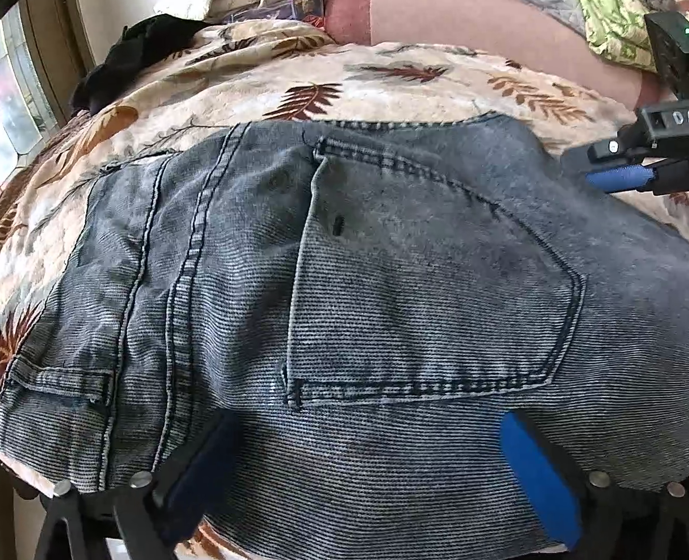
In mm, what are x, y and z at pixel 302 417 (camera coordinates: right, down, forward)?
(-13, 40, 88)

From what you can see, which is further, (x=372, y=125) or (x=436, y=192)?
(x=372, y=125)

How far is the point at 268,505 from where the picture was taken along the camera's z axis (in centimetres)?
7.6

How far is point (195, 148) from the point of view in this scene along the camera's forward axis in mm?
151

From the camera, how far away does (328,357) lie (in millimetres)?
93

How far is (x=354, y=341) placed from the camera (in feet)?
0.314

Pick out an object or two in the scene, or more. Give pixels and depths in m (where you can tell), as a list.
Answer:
- jeans (369,287): 0.102 m
- leaf-print blanket (275,76): 0.336 m
- back pocket (431,276): 0.112 m
- black garment (135,53)

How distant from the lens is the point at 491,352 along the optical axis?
103mm

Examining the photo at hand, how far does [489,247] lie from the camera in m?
0.128

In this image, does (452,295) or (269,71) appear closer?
(452,295)

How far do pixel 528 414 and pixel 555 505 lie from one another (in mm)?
43

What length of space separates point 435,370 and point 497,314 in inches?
1.41

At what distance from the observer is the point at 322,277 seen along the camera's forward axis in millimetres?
98

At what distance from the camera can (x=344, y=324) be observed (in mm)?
96

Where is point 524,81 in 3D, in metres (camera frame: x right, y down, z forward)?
(0.264, -0.320, 0.367)

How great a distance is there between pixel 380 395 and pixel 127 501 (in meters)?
0.078

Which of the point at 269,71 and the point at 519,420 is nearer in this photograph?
the point at 519,420

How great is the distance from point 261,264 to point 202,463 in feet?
0.207
